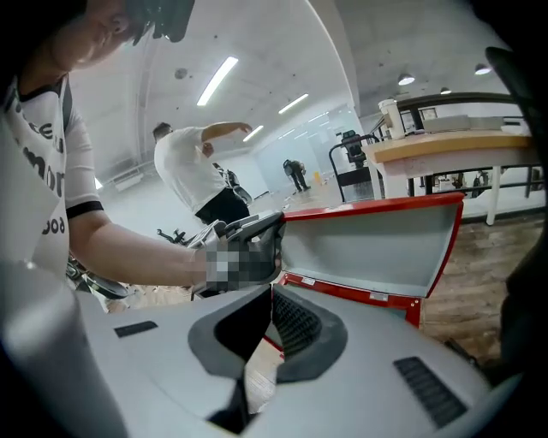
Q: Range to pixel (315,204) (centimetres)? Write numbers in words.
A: Two hundred thirty-three centimetres
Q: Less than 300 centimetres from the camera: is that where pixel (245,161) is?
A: No
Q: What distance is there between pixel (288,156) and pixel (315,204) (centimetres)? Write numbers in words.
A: Four hundred twenty-three centimetres
